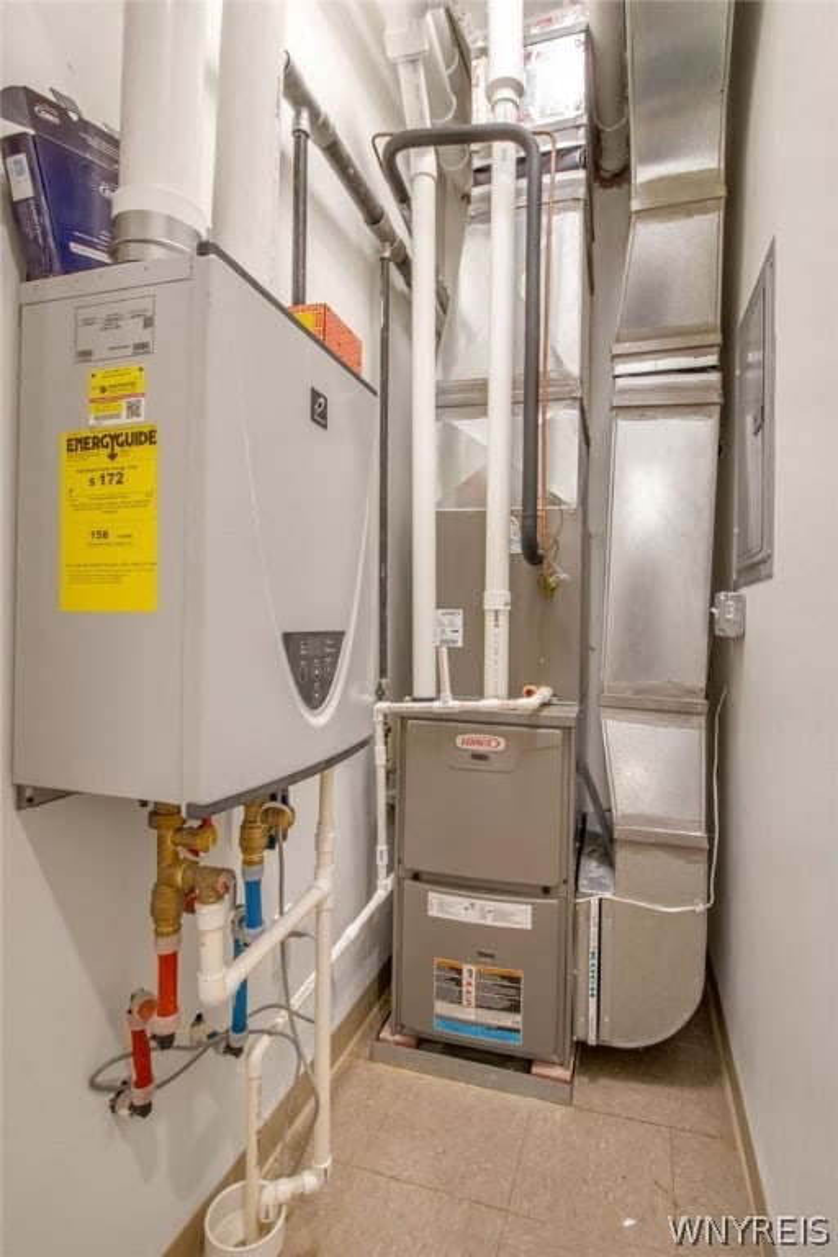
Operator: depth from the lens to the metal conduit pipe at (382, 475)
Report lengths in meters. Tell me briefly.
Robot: 1.70 m or so.
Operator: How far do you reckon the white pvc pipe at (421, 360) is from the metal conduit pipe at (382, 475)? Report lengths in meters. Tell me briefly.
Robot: Estimated: 0.26 m.
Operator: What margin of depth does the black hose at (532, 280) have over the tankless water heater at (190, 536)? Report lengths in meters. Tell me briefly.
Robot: 0.67 m more distance.
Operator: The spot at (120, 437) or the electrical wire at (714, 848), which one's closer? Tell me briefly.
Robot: The spot at (120, 437) is in front.
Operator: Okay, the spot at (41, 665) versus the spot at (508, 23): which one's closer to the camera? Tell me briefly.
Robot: It's the spot at (41, 665).
